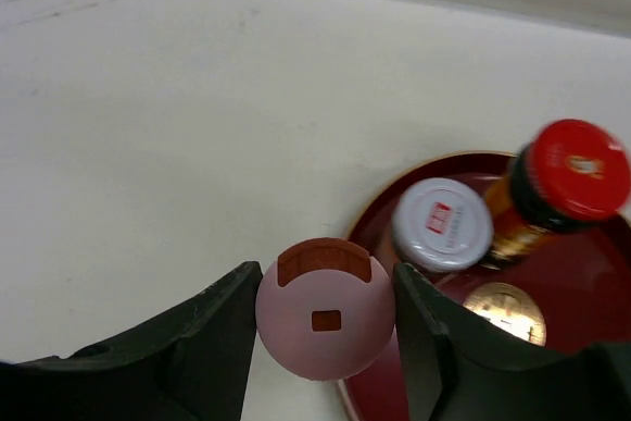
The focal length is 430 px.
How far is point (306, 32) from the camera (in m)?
0.432
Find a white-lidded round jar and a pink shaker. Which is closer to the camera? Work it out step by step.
White-lidded round jar: at (440, 222), depth: about 26.8 cm
Pink shaker: at (324, 300), depth: about 13.6 cm
Comparison: 13.6 < 26.8
Answer: pink shaker
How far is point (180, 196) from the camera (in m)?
0.356
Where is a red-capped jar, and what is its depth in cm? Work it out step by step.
Position in the image: (570, 181)
Endpoints: (526, 147), (566, 233)
Span in the image = sqrt((566 - 526)^2 + (233 - 147)^2) = 95 px
True span: about 5.9 cm
Depth = focal length * true span / span in the image = 430 * 5.9 / 95 = 26.7 cm
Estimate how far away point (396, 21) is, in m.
0.454
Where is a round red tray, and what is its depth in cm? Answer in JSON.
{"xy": [597, 284], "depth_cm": 37.4}
